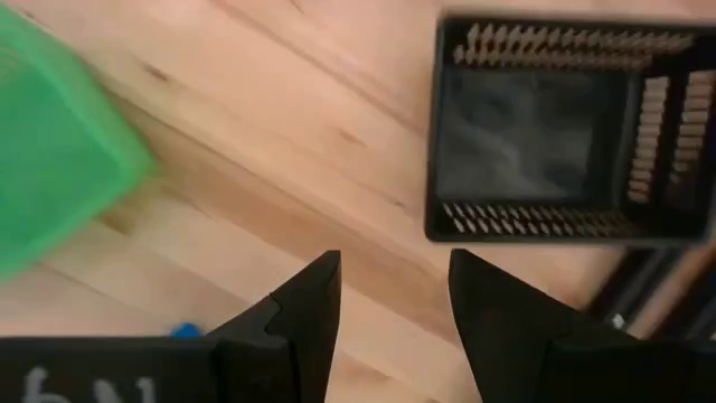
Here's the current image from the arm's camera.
Left of the end effector or right of it, where's the green basket at x=75, y=160?
A. right
B. left
B. left
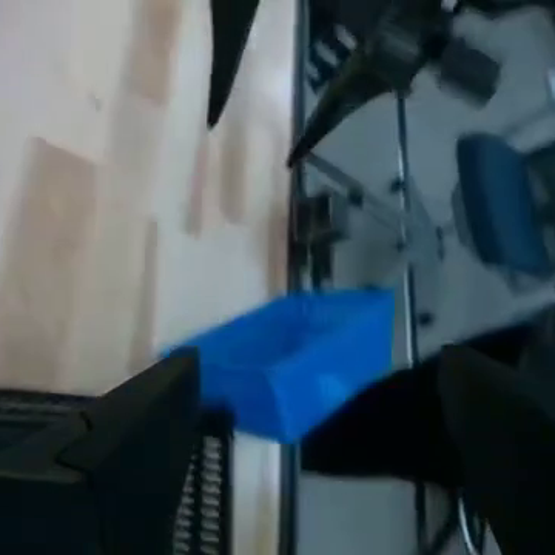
Left of the end effector or right of it, where's the black basket at x=6, y=413?
A. right
B. left
B. left
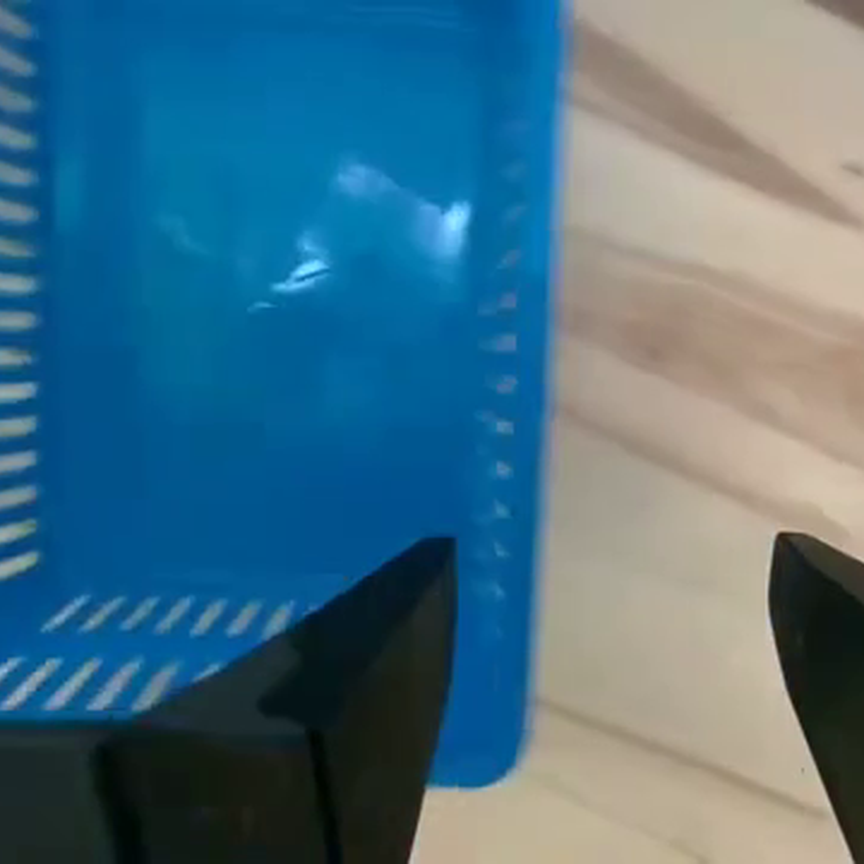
Left of the end effector or right of it, where's the blue basket at x=159, y=250?
A. right
B. left
B. left
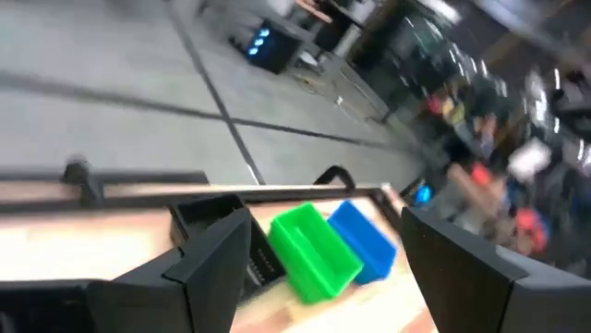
Left of the end effector or right of it, where's the black basket at x=196, y=214?
A. right
B. left
B. left
